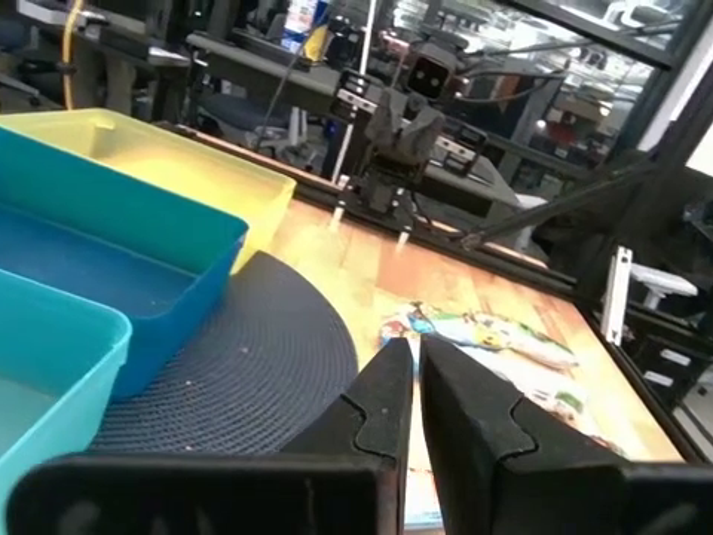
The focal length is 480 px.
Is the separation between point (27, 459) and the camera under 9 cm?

no

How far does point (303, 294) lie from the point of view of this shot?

approximately 47.9 cm

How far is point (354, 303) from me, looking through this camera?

approximately 50.2 cm

